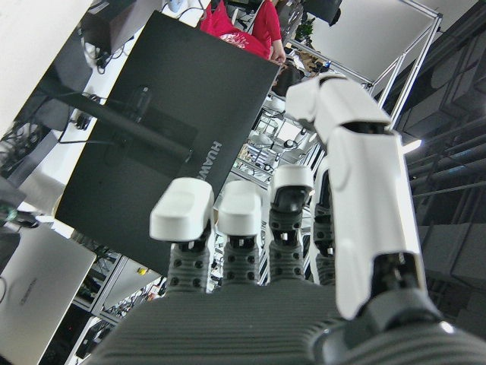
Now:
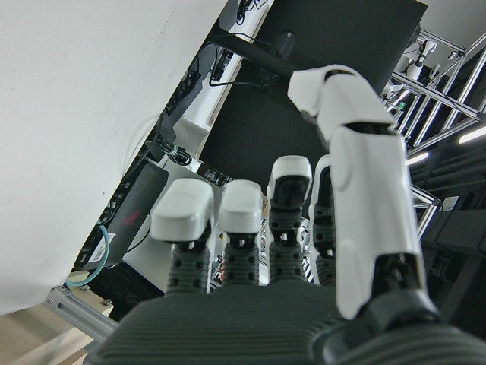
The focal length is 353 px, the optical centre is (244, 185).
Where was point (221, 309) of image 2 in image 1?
on the gripper
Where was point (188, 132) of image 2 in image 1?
[42, 191]
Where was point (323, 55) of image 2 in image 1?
[180, 112]
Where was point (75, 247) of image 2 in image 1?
out of view
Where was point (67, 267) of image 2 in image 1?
out of view
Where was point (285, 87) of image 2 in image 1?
[142, 145]
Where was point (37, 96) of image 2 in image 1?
out of view
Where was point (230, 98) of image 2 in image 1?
[83, 157]
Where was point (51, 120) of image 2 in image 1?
out of view
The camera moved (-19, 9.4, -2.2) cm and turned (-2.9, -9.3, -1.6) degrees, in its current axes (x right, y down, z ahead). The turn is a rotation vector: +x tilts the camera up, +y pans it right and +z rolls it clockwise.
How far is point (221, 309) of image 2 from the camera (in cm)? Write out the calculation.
Same point in image 1: it moves with the camera, so can't triangulate
Estimated depth: about 9.1 cm
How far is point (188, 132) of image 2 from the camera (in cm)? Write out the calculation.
Same point in image 1: (42, 191)
Lens distortion: small
With the camera's turn undone = (42, 191) rotated by (2.9, 9.3, 1.6) degrees = (112, 169)
Disparity in x = 112 - 188 = -76 px
Pixels from centre = 112 - 244 = -132 px
Depth = (focal length * move right - pixels from centre * move ahead) / disparity = (353 * (-19) - (-132) * (-2.2)) / (-76) = (-6707 - 290.4) / (-76) = -6997.4 / (-76) = 92.1 cm
